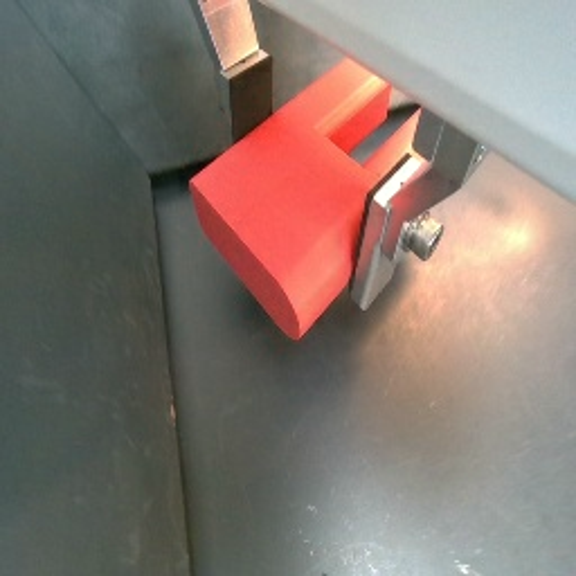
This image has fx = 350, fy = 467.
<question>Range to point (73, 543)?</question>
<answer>9.0 centimetres</answer>
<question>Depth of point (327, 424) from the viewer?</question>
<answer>14.0 centimetres</answer>
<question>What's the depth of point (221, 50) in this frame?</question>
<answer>14.0 centimetres</answer>
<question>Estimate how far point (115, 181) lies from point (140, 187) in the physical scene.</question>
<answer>1.5 centimetres</answer>
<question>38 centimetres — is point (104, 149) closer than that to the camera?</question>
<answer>yes</answer>
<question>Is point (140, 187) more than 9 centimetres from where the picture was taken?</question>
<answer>yes</answer>
